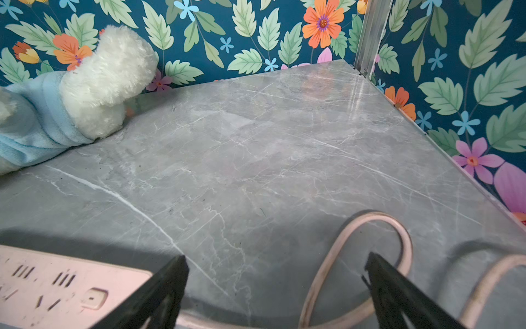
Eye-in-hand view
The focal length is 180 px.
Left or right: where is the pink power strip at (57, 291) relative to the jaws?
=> Left
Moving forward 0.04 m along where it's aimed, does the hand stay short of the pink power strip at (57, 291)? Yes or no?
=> No
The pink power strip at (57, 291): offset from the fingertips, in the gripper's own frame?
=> Left: 0.159 m, down: 0.054 m, forward: 0.018 m
